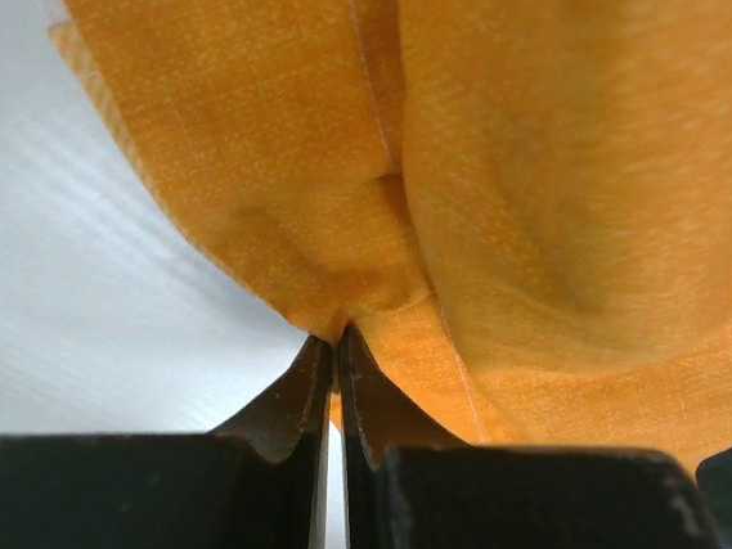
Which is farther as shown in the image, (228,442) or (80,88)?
(80,88)

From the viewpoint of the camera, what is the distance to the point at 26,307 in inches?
5.03

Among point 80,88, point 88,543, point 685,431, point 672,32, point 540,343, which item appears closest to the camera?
point 88,543

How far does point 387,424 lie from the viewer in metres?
0.080

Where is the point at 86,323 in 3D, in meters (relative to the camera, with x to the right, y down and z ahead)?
(-0.076, 0.013, 0.134)

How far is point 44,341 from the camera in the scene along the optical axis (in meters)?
0.136

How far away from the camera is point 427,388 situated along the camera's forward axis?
15.4 centimetres

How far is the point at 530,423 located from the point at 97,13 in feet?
0.501

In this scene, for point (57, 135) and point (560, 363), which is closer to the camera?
point (57, 135)

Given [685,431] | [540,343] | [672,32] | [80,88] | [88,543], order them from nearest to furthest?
[88,543] → [672,32] → [80,88] → [540,343] → [685,431]

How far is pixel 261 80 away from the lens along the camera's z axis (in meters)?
0.094

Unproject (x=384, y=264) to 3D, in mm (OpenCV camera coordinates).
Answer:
(4, -3, 125)

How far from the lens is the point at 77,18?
8.6 centimetres

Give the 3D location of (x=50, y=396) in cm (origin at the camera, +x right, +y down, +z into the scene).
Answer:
(-9.7, 3.8, 15.1)

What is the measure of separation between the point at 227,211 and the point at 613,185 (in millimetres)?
77

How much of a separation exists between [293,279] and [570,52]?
0.078 m

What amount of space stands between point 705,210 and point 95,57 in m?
0.115

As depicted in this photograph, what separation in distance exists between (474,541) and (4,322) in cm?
14.3

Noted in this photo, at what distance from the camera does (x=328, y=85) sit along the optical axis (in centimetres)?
9.6

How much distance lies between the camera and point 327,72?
9.5cm

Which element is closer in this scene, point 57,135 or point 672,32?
point 672,32

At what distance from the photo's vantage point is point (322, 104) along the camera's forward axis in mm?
98

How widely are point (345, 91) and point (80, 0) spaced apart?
0.049 meters
